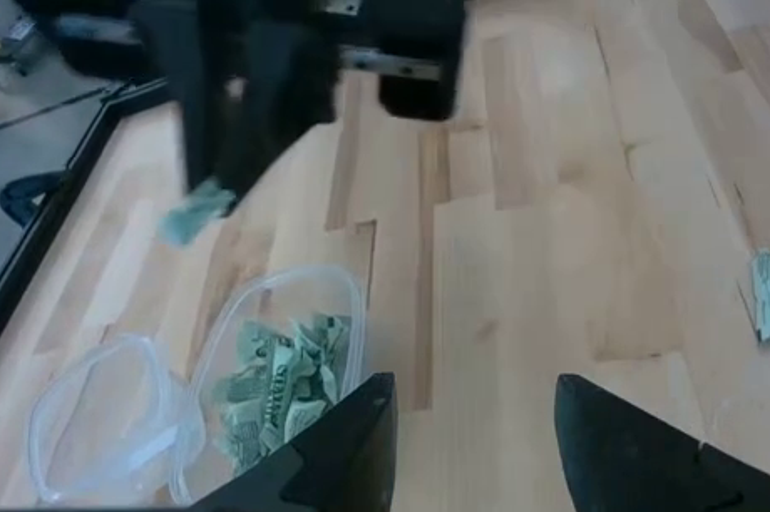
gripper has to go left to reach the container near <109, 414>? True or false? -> True
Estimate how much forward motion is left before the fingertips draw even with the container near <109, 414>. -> Around 22.8 centimeters
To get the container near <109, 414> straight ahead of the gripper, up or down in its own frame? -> Down
